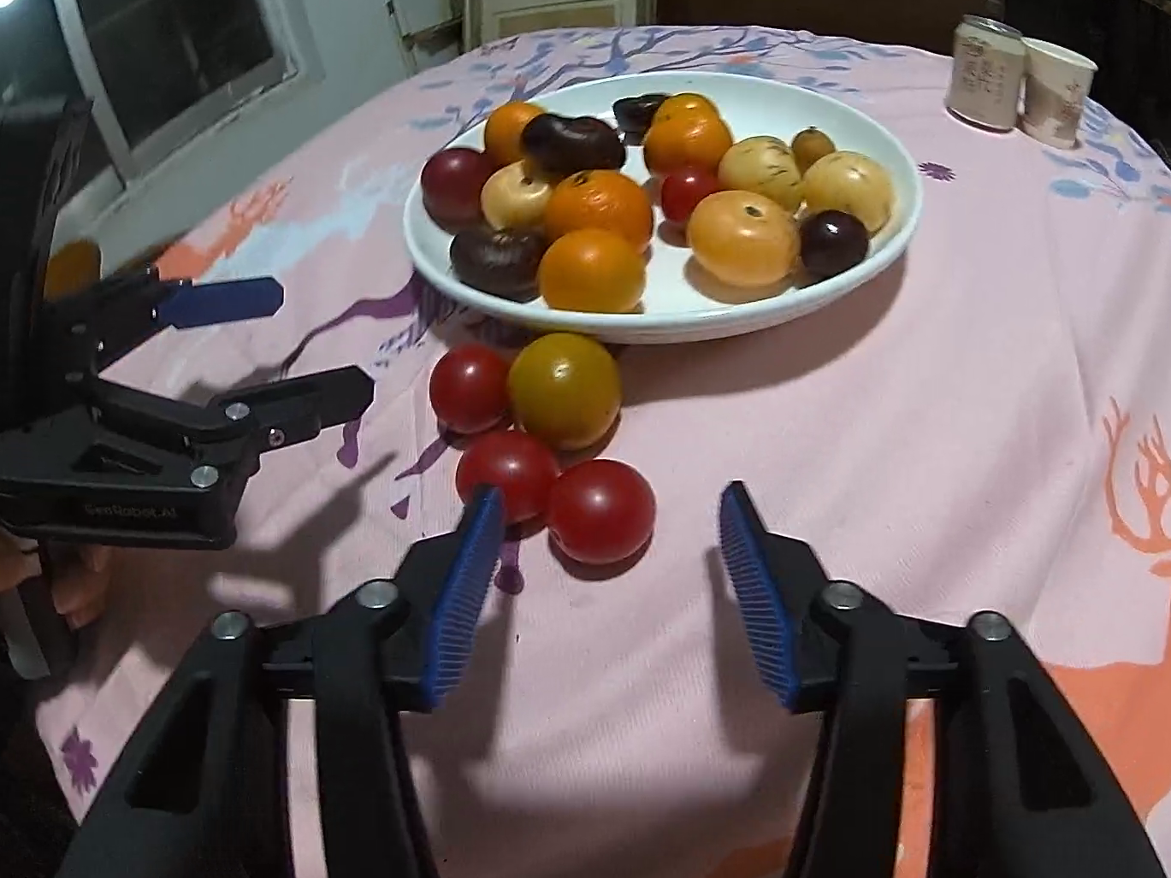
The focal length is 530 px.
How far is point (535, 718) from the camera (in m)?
0.113
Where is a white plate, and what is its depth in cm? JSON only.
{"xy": [907, 193], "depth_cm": 20.1}
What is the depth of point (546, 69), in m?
0.481
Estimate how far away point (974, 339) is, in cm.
17.9
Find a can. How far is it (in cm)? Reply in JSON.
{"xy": [987, 72], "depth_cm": 29.1}
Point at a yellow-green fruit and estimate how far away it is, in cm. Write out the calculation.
Pixel: (565, 389)
Opposite edges: (515, 358), (615, 419)
Span in the image = √((615 − 515)² + (419 − 358)²) = 117 px
Actual span ≈ 3.7 cm
Depth = focal length × actual span / span in the image = 530 × 3.7 / 117 = 16.8 cm
